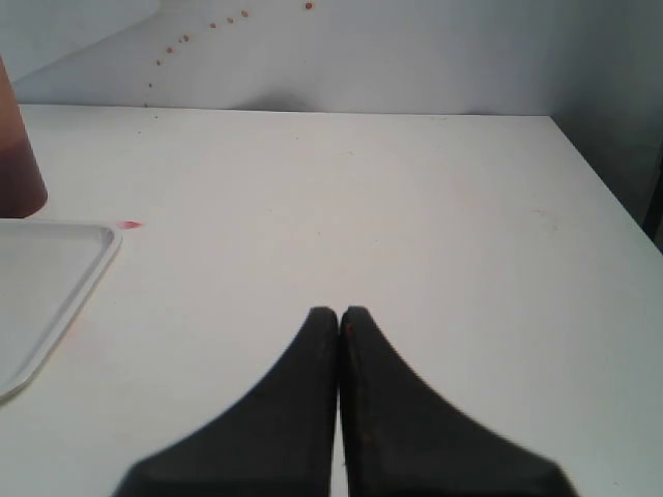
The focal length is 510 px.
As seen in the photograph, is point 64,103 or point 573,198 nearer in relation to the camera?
point 573,198

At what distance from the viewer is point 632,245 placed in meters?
0.460

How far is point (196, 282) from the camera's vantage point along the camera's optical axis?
1.336 feet

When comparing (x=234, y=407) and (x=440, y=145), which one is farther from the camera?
(x=440, y=145)

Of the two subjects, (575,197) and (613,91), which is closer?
(575,197)

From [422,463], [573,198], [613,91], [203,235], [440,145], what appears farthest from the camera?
[613,91]

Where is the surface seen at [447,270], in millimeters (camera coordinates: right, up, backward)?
(97, -36, -426)

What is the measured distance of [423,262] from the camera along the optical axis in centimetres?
43.4

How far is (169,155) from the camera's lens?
0.597 metres

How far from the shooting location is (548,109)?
718 mm

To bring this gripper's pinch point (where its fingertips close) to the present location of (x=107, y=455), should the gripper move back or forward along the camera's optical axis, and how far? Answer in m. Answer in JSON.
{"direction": "forward", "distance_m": 0.164}

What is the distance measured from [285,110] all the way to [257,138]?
0.107 meters

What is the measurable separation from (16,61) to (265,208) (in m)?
0.446

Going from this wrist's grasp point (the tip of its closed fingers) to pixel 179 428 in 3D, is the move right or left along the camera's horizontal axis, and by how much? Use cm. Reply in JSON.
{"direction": "left", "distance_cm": 8.9}

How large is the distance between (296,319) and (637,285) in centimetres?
27.5

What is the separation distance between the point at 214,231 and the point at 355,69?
0.346 m

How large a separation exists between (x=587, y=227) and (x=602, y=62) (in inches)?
12.27

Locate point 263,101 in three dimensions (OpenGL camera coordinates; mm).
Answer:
(-96, 178, -725)

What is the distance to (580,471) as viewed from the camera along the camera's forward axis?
0.280 m

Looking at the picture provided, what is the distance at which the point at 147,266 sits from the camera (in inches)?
16.64

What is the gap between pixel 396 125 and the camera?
68.7cm

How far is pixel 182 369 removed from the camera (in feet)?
1.097

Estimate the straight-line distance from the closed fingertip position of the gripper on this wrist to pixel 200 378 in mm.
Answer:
233

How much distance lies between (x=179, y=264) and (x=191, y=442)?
0.379 metres

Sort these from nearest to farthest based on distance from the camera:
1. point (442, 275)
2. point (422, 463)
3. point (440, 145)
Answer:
1. point (422, 463)
2. point (442, 275)
3. point (440, 145)

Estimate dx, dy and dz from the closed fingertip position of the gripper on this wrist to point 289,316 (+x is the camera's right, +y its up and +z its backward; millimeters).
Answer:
(-32, -32, -256)

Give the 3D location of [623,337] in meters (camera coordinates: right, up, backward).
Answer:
(0.207, -0.078, -0.365)
